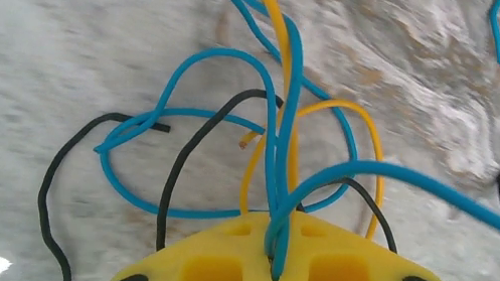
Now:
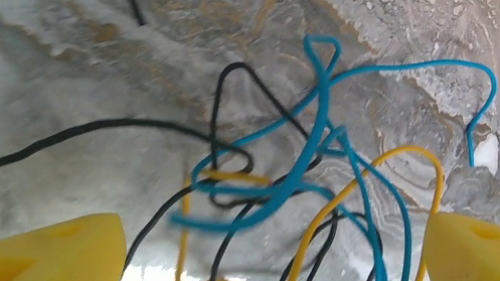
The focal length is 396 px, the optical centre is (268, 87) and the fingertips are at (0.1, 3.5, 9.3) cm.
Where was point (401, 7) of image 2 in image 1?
out of view
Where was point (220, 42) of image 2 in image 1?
[465, 91]
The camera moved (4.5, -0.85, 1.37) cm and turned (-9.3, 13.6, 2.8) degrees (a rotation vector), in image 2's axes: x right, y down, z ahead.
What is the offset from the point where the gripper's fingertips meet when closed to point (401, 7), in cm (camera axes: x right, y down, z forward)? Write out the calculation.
Match in image 1: out of view, so can't triangulate
Estimated depth ≈ 14.8 cm
Right of the camera = (x - centre x) · depth / focal length = (401 - 268) · 14.8 / 396 = 5.0 cm
Down from the camera = (y - centre y) · depth / focal length = (7 - 87) · 14.8 / 396 = -3.0 cm
Offset = (right, down, depth) - fingertips = (5.0, -3.0, 14.8) - (0.1, 3.5, 9.3) = (4.9, -6.5, 5.5) cm
Would closing now pinch that exact spot? no
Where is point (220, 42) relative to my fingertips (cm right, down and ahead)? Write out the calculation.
Match in image 1: (465, 91)
Lens distortion: small
With the camera's turn undone = (465, 91) rotated by (9.3, -13.6, -2.8) degrees = (358, 22)
Disparity in x = 358 - 220 = 138 px
Pixels from centre = 358 - 268 = 90 px
Depth = (focal length · move right - pixels from centre · move ahead) / disparity = (396 · 4.5 - 90 · 1.37) / 138 = (1782 - 123.3) / 138 = 1658.7 / 138 = 12.0 cm
Right of the camera = (x - centre x) · depth / focal length = (220 - 268) · 12.0 / 396 = -1.5 cm
Down from the camera = (y - centre y) · depth / focal length = (42 - 87) · 12.0 / 396 = -1.4 cm
Offset = (right, down, depth) - fingertips = (-1.5, -1.4, 12.0) - (0.1, 3.5, 9.3) = (-1.6, -4.9, 2.7) cm
Would closing now pinch that exact spot? no
